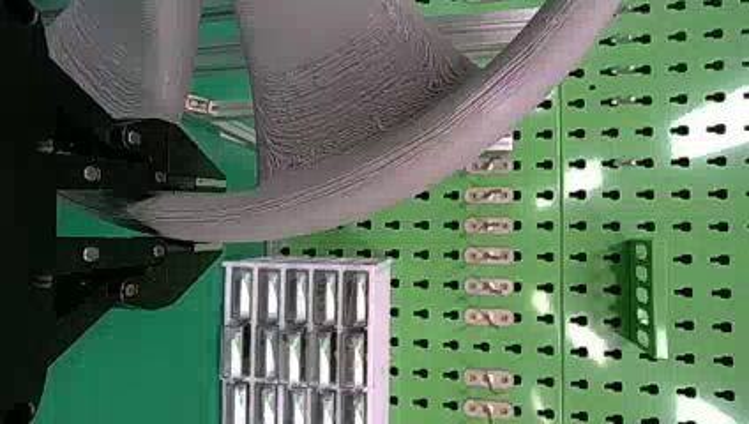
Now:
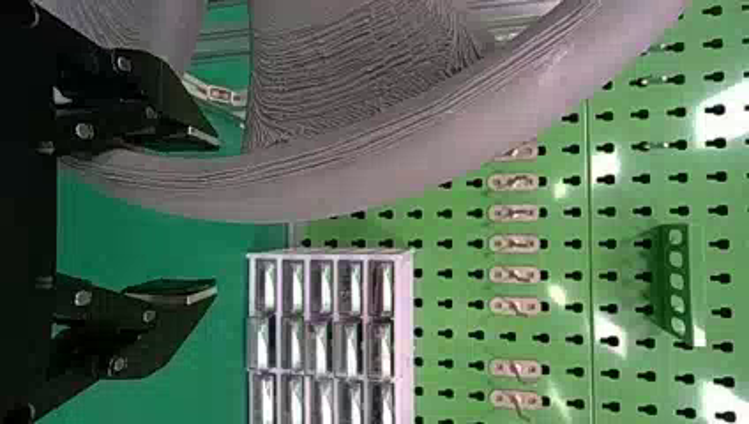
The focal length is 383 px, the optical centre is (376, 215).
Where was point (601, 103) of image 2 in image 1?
[573, 121]
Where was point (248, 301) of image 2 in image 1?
[223, 309]
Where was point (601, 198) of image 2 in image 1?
[573, 213]
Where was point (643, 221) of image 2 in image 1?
[612, 236]
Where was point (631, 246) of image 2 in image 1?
[601, 260]
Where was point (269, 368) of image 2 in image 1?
[242, 377]
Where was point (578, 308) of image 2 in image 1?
[550, 319]
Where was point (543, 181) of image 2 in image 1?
[517, 195]
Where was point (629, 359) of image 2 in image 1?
[597, 370]
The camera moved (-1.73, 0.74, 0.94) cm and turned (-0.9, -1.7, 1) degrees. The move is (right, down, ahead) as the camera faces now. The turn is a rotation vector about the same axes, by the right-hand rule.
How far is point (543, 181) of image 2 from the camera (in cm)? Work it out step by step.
In image 1: (517, 195)
Lens distortion: small
With the camera's turn undone = (517, 195) rotated by (0.9, 1.7, -1) degrees = (530, 186)
Shift in x = 530 - 543 = -13 px
Pixels from centre = 530 - 376 = 154 px
Depth = (focal length * move right - pixels from centre * move ahead) / shift = (383 * (-1.73) - 154 * 0.94) / (-13) = (-662.59 - 144.76) / (-13) = -807.35 / (-13) = 62.1 cm
